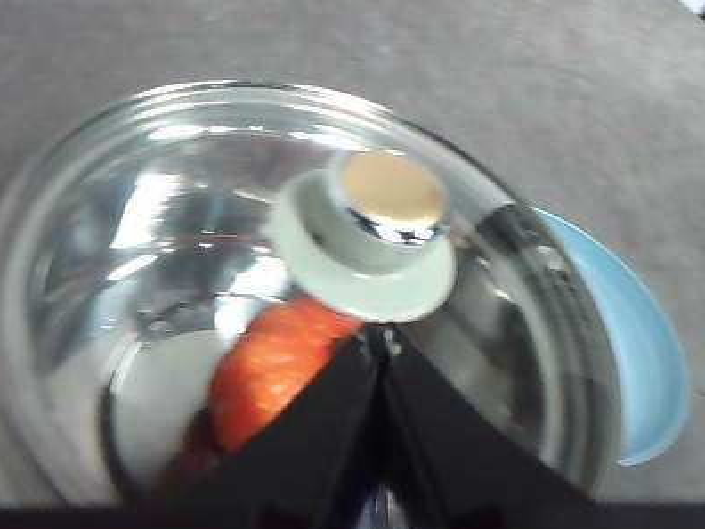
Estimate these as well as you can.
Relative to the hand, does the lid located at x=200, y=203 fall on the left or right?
Left
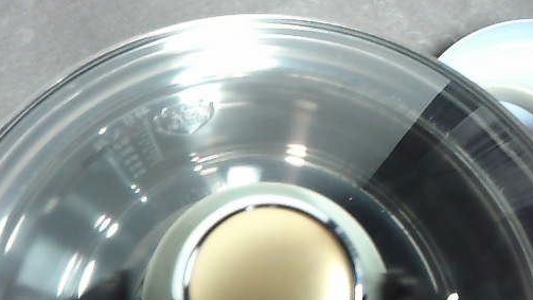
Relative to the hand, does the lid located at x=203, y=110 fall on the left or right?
Left
